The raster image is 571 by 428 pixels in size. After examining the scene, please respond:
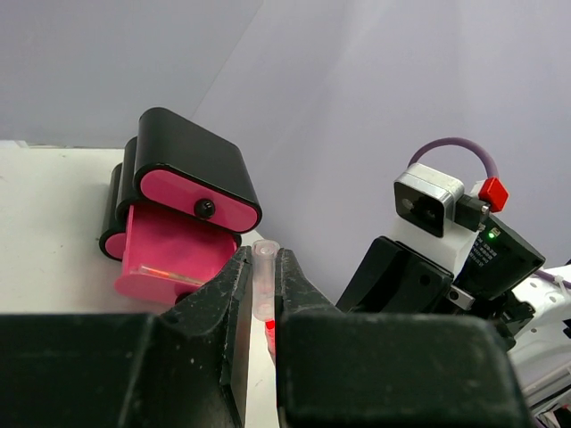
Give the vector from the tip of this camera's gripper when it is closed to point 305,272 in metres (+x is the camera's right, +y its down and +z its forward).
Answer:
(0.074, 0.125, 0.752)

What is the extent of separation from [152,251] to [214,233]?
0.364 ft

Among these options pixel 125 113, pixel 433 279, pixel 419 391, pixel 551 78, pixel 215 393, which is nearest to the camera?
pixel 419 391

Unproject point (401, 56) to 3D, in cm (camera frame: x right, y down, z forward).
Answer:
(25.7, -33.6, 72.6)

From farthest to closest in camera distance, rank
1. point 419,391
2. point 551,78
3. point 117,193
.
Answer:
point 551,78
point 117,193
point 419,391

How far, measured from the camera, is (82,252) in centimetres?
49.8

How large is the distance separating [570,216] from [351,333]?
0.829m

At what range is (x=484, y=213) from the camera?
0.728ft

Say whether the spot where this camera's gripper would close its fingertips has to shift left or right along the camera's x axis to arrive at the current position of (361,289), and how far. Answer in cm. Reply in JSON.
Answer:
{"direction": "right", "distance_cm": 6.4}

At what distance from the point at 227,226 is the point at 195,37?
1.533 feet

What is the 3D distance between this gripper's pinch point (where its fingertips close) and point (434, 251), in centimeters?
14.9

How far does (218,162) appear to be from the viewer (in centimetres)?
54.9

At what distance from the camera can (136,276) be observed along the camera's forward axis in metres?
0.408

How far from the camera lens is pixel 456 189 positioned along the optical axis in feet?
0.742

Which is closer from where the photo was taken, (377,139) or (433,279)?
(433,279)

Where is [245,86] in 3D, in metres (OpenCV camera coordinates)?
(-0.083, -0.328, 0.878)

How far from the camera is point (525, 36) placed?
24.94 inches

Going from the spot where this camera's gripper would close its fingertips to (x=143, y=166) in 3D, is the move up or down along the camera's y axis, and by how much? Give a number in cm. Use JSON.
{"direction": "up", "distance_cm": 8.2}

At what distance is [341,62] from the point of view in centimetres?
77.7

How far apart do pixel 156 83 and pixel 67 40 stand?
8.99 inches

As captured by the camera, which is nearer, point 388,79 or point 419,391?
point 419,391

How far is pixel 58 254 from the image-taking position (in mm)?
470

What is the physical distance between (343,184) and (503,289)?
55.8 centimetres

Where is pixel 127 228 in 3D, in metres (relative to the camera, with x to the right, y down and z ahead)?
(-0.199, 0.015, 0.458)

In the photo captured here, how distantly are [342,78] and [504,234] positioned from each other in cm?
60.5

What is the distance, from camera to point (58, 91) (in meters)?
0.599

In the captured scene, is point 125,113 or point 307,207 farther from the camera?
point 307,207
